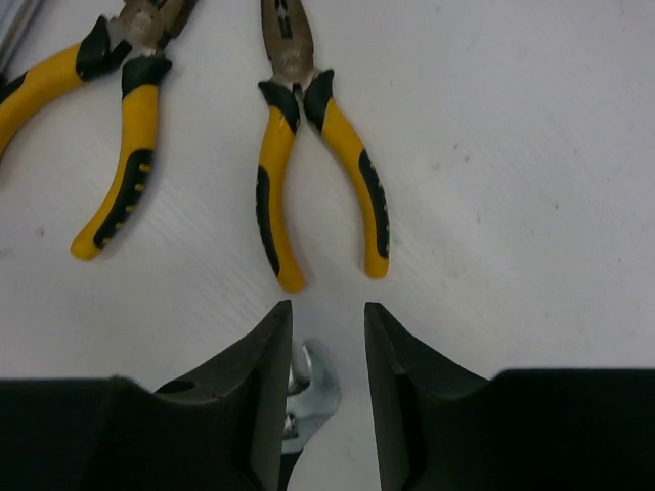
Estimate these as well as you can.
**Question:** Checking: how far is the pliers near (347, 145) from my camera right now?
**Answer:** approximately 7.0in

**Question:** I'd like the distance from the camera to point (443, 271).
**Answer:** approximately 7.9in

**Question:** how far away is the wrench near (312, 393) from the camera in this shot
**Answer:** approximately 7.7in

**Question:** Is it more than 4in from the camera to the table near (512, 153)?
**Answer:** yes

**Question:** Between the table near (512, 153) and the wrench near (312, 393), how far is it?
**Answer:** approximately 6.0in

**Question:** How far back from the lens is point (210, 271)?
**Answer:** approximately 7.7in

**Question:** the depth at point (148, 307)?
**Answer:** approximately 7.7in

